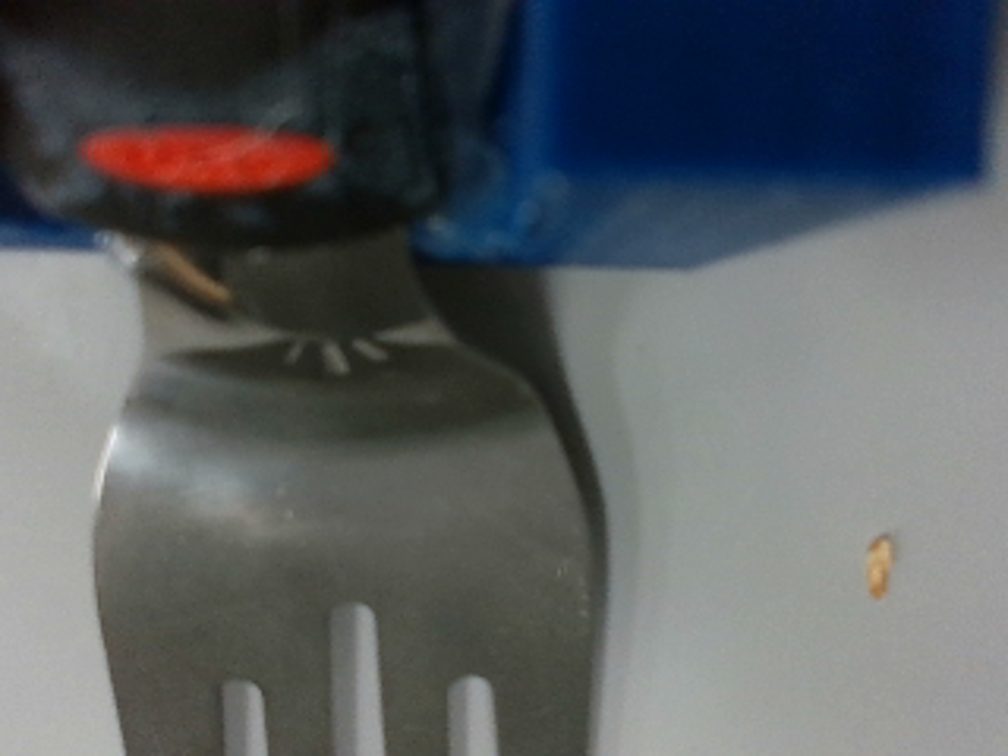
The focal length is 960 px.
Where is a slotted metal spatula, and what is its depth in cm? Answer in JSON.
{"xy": [319, 458], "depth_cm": 7.8}
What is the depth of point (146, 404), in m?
0.077
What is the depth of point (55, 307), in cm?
7.7
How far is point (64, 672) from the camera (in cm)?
9.0
